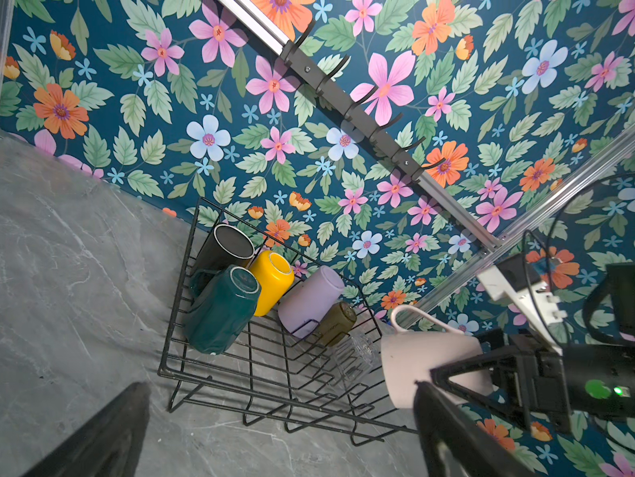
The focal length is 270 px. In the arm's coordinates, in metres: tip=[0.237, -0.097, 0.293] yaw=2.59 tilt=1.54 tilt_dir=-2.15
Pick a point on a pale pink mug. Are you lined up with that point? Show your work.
Pale pink mug: at (422, 367)
Where the gripper would land if lowered straight down: below the image
Gap right in the image ≈ 0.233 m
Gap up in the image ≈ 0.143 m
Image right, in the arm's axes = (cos(yaw), sin(yaw)) = (cos(2.59), sin(2.59)) = (-0.852, 0.524)
Image up, in the arm's axes = (-sin(yaw), cos(yaw)) = (-0.524, -0.852)
Move = gap right × image right + gap up × image up = 0.233 × (-0.852, 0.524) + 0.143 × (-0.524, -0.852) = (-0.273, 0.000) m
New position = tip + move = (0.237, -0.097) + (-0.273, 0.000) = (-0.036, -0.097) m
Distance to move = √((-0.273)² + 0.000²) = 0.273 m
Lined up (within 0.02 m)? 0.273 ≥ 0.02, so no
